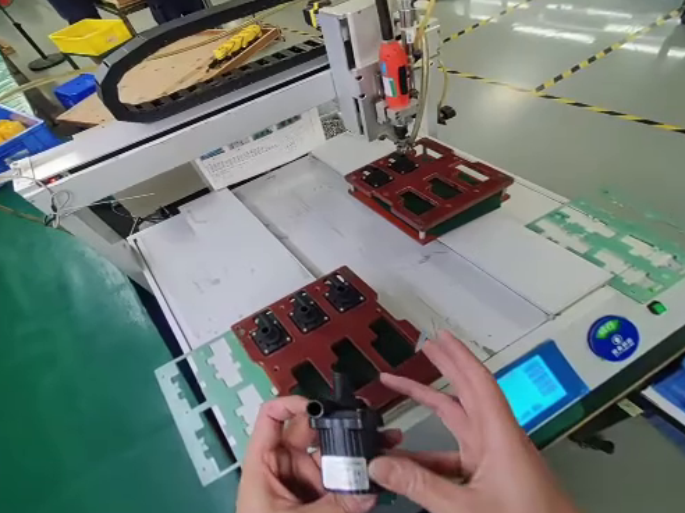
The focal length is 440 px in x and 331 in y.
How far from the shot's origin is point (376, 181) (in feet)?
2.598

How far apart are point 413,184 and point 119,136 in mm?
510

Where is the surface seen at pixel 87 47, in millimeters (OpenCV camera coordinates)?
(-1568, -1681, 2163)

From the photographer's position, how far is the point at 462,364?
15.18 inches

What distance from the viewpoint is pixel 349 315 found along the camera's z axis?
65.5cm

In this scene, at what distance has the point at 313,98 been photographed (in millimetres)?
802

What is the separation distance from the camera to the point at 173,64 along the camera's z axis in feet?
6.045

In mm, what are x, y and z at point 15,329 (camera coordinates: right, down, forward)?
(-749, 221, 994)

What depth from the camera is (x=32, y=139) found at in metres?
1.310

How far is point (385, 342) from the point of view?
63.4cm

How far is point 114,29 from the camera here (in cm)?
216.3

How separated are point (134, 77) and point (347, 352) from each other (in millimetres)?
2067

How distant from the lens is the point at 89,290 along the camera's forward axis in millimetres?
1029

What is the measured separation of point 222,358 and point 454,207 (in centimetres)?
49.0

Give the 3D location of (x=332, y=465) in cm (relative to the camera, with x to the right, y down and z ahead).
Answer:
(-1.3, 17.6, 36.4)

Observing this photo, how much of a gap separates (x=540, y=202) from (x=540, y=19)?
26.869 feet
